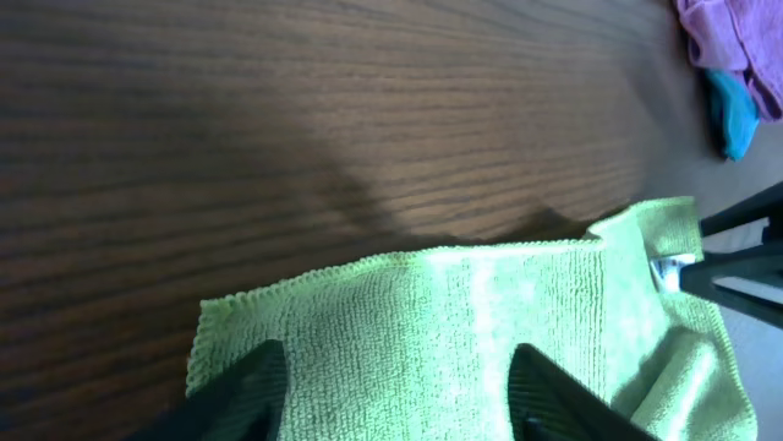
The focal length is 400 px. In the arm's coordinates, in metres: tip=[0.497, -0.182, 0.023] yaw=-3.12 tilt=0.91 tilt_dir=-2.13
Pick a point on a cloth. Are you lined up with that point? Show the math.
Cloth: pixel (400, 326)
Going straight down, the gripper lands at: (342, 355)
Offset right in the image ~ 0.020 m
Offset up in the image ~ 0.009 m
Image right, in the arm's axes = (cos(yaw), sin(yaw)) = (cos(-3.12), sin(-3.12)) = (-1.000, -0.022)
Image up, in the arm's axes = (-sin(yaw), cos(yaw)) = (0.022, -1.000)
Move = offset right * image right + offset up * image up = 0.020 * (-1.000, -0.022) + 0.009 * (0.022, -1.000) = (-0.020, -0.009) m
Goal = tip + move = (0.497, -0.182) + (-0.020, -0.009) = (0.477, -0.191) m
Length of the move = sqrt((-0.020)**2 + (-0.009)**2) = 0.022 m
Lined up (within 0.02 m)? 0.022 >= 0.02, so no
